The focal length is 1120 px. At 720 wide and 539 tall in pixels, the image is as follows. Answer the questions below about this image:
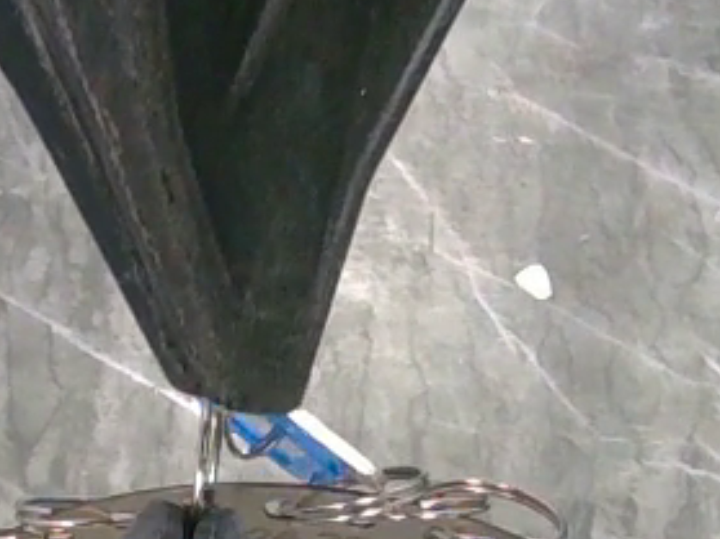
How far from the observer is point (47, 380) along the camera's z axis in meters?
0.284

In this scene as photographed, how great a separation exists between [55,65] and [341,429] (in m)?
0.189

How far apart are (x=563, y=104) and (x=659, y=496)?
0.376 feet

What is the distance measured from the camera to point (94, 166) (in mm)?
110

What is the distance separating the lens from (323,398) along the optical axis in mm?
286

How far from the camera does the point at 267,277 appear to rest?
0.118m

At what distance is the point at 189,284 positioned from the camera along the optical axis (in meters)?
0.112

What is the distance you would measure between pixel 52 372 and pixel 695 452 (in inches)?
6.51

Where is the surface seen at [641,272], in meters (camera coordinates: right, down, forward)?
(0.074, 0.002, 0.308)

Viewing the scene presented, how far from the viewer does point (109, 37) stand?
0.318 feet

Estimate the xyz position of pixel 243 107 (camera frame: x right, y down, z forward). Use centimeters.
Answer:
(-1.1, -1.5, 11.0)

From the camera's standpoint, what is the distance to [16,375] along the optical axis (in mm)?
283

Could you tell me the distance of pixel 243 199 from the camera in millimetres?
112

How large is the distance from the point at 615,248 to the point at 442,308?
5.0 centimetres

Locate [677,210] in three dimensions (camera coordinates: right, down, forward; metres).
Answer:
(0.085, -0.015, 0.316)

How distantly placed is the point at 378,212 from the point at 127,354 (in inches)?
3.09

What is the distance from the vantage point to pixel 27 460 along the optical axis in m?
0.274

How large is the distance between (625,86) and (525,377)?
3.73 inches
